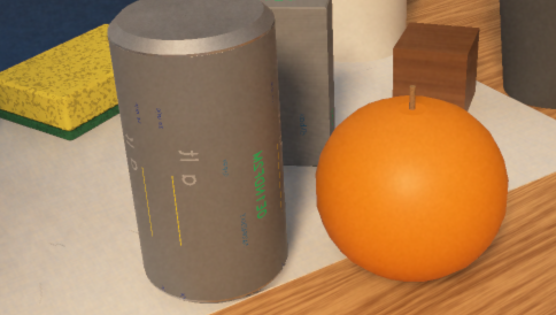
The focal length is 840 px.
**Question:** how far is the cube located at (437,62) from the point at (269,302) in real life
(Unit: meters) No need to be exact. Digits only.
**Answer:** 0.19

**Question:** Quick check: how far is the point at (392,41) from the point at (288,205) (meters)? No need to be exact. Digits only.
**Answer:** 0.20

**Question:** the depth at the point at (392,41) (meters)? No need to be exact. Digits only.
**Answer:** 0.58

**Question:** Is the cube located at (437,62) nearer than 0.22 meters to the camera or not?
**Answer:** nope

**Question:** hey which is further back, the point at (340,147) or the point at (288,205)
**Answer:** point at (288,205)

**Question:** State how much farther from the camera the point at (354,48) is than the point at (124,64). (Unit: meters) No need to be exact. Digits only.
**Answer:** 0.26

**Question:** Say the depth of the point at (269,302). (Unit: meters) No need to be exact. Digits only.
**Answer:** 0.36

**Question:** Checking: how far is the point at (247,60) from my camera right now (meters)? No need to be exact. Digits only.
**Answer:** 0.31

